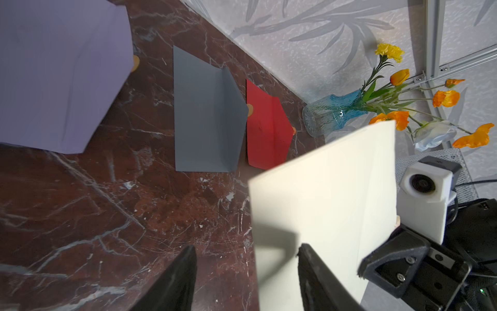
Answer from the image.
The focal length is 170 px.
Would the envelope seen at (323,202) remain out ahead of the end effector after it moves 1 centimeter forward? Return a boolean.
=> True
does the gripper's pointing line pass within 2 centimeters of the envelope seen at (323,202)
Return a boolean.
=> False
